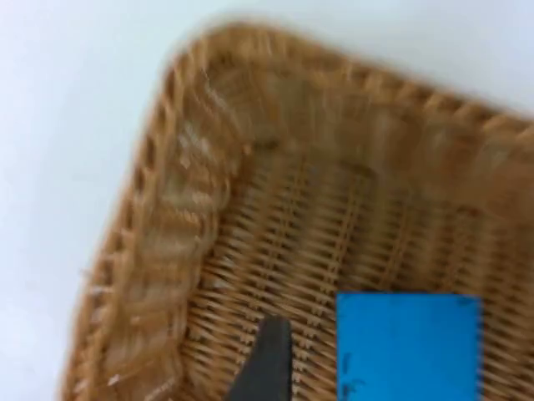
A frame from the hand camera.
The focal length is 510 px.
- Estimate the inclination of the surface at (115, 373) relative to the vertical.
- 23 degrees.
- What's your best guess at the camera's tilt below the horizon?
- 80 degrees.
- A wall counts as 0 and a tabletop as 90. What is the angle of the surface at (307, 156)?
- 85 degrees.
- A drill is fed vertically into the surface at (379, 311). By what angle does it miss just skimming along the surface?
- 88 degrees.
